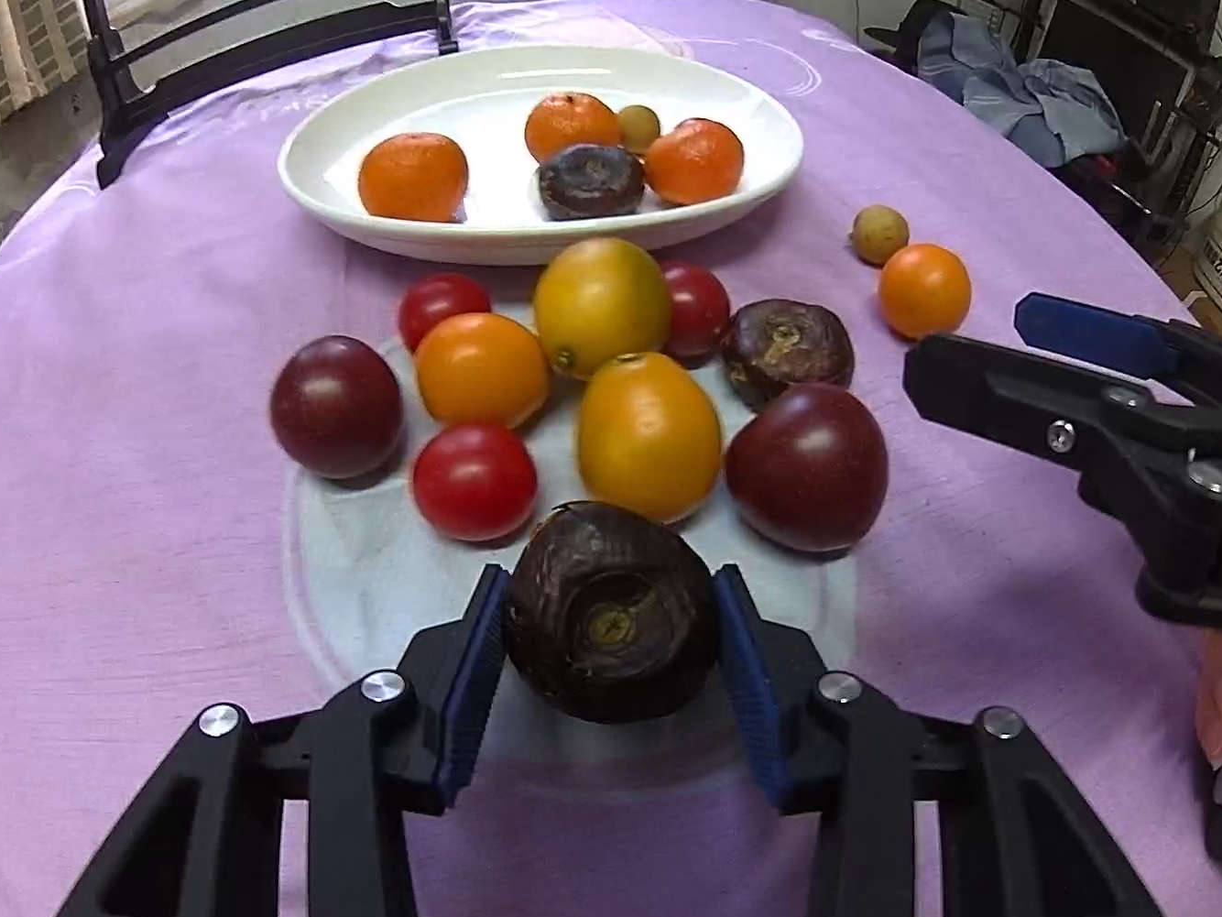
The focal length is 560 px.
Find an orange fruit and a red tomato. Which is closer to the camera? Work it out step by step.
Orange fruit: pixel (411, 175), depth: about 18.3 cm
Red tomato: pixel (472, 477), depth: about 12.7 cm
Depths: 12.7 < 18.3
Closer: red tomato
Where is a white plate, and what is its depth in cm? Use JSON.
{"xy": [477, 97], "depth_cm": 29.7}
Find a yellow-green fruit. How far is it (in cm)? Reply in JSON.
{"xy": [879, 229], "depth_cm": 20.9}
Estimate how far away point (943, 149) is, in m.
0.305
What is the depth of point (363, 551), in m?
0.137
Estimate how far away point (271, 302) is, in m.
0.196
